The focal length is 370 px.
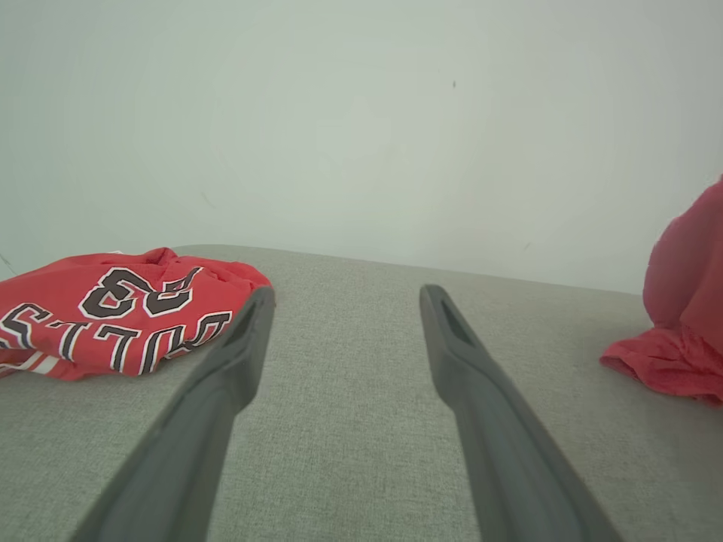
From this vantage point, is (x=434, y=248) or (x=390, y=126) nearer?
(x=390, y=126)

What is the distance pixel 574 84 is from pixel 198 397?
684mm

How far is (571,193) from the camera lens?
2.057ft

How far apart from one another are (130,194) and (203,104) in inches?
8.63

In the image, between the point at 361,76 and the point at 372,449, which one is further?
the point at 361,76

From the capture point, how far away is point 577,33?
543 millimetres

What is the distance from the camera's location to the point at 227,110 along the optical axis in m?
0.591

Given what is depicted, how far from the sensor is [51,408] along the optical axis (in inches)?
9.12

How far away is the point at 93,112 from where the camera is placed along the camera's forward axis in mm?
595

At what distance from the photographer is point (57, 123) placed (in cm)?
60.1

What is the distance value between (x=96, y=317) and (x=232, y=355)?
0.844 feet

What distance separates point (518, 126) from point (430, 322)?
591 millimetres

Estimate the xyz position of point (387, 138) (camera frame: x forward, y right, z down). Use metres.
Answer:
(0.602, 0.041, -0.214)

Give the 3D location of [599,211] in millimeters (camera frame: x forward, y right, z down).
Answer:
(636, 404, -101)

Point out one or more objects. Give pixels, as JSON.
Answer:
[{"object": "lifted garment", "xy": [718, 286]}]

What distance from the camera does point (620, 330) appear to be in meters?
0.396

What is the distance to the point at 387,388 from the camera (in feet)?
0.907

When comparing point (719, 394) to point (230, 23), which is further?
point (230, 23)
